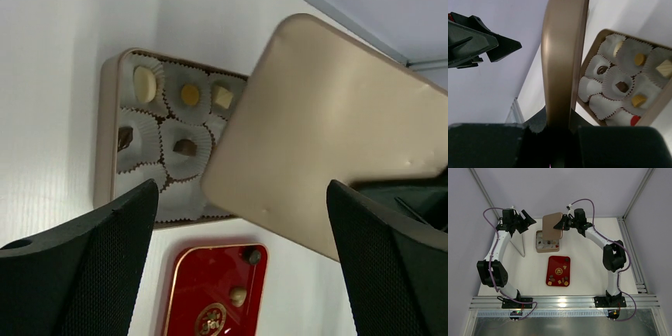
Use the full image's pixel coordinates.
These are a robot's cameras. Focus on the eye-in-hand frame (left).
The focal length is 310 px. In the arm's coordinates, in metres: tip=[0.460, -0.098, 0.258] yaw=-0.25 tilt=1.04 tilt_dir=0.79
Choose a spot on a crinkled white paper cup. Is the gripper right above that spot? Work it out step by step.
Crinkled white paper cup: at (166, 129)
Spot straight below the gripper: (112, 165)
Error right in the picture ≈ 0.065 m
Error up in the picture ≈ 0.035 m
Picture right, in the arm's axes = (cos(yaw), sin(yaw)) = (cos(-0.25), sin(-0.25)) = (0.969, -0.247)
Picture up, in the arm's axes = (-sin(yaw), cos(yaw)) = (0.247, 0.969)
Move = error right × picture right + error up × picture up = 0.065 × (0.969, -0.247) + 0.035 × (0.247, 0.969) = (0.072, 0.018) m
Goal = tip + move = (0.460, -0.098) + (0.072, 0.018) = (0.532, -0.080) m
Distance to move = √(0.072² + 0.018²) = 0.074 m
Lined up (within 0.02 m)? 0.074 ≥ 0.02, so no
